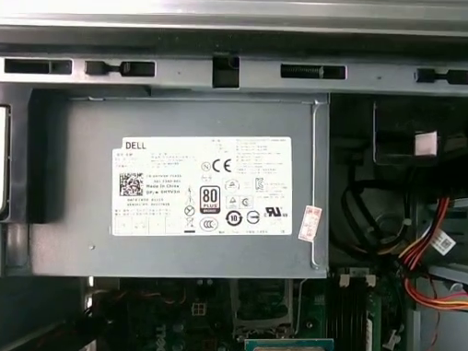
**Could you tell me how long the grey power supply at <177, 183> is in the real world? Tell me briefly.**
4.8 in or so.

**Depth of the grey power supply at <177, 183> from the viewer? Tell me briefly.**
Somewhere near 6.2 in.

**I'm curious how wide the grey power supply at <177, 183> is. Tell me briefly.**
Looks like 3.1 in.

